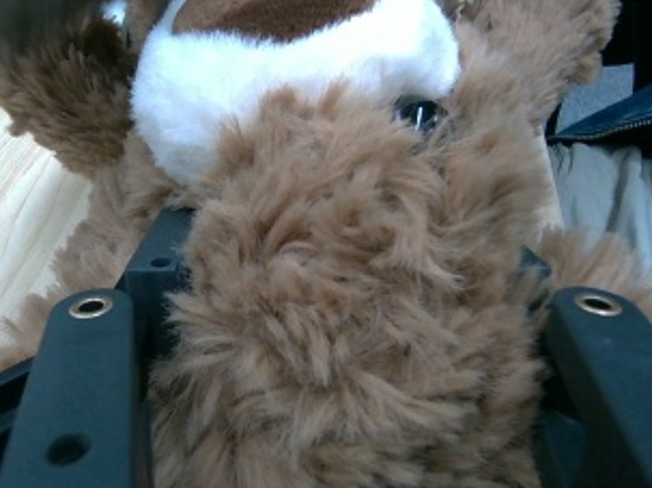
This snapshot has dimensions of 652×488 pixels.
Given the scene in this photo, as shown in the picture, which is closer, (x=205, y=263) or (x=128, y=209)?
(x=205, y=263)

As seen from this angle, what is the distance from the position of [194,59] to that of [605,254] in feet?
0.300

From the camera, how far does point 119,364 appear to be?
6.0cm

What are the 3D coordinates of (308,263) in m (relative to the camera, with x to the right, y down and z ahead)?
(-0.003, 0.003, 0.075)

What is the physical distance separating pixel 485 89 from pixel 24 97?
0.490 ft

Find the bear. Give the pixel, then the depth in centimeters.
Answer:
(338, 312), 7.3 centimeters

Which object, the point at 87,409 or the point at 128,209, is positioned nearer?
the point at 87,409

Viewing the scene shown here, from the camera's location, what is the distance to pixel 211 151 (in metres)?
0.092

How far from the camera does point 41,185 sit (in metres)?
0.228

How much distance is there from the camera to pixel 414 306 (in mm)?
74

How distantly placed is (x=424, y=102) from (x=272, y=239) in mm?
43

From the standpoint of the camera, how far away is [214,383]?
0.074m

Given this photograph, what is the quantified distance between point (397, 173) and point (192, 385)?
4.9cm

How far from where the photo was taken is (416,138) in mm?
84

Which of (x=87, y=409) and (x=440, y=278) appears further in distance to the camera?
(x=440, y=278)

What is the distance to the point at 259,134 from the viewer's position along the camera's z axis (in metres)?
0.085

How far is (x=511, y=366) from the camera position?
0.076m

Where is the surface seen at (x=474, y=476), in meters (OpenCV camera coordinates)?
(0.023, 0.037, 0.076)
